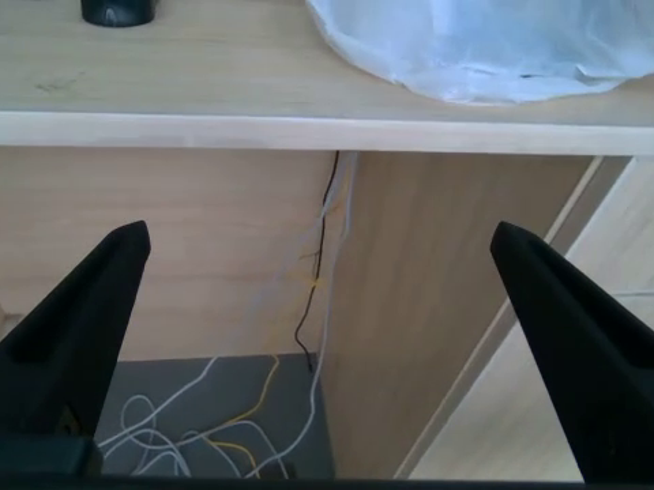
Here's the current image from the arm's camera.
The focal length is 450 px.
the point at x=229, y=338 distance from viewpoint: 44.8 in
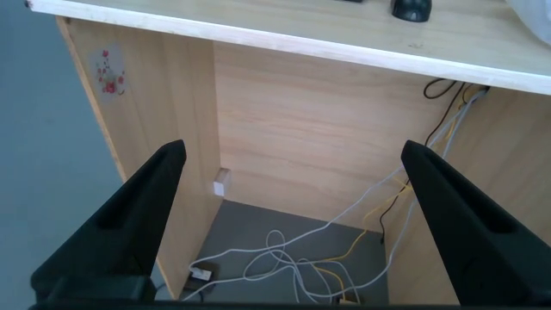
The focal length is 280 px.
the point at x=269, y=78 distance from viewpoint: 34.1 in
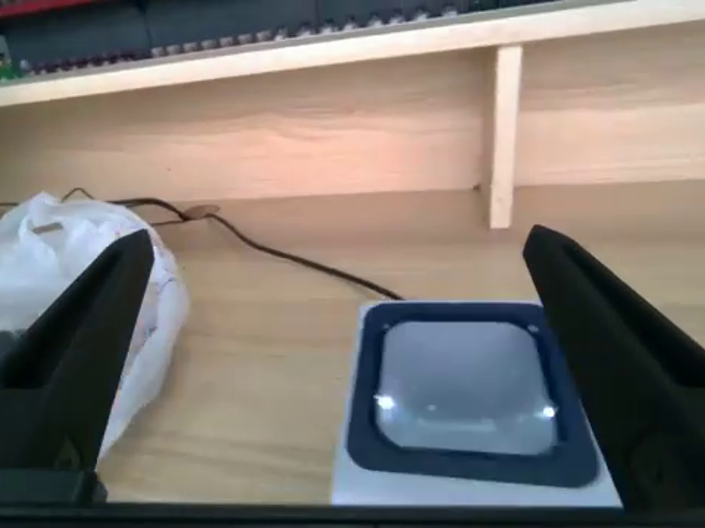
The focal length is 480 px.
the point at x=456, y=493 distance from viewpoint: 6.3 in
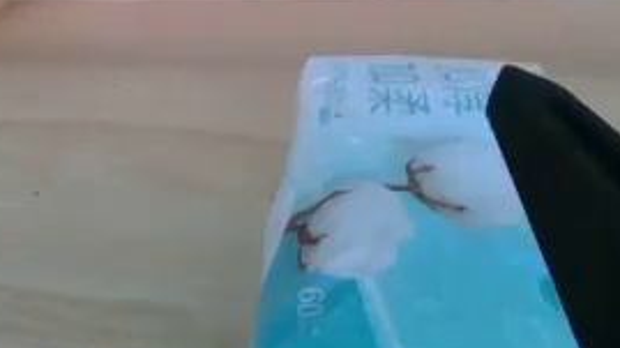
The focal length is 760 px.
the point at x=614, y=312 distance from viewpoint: 3.9 in
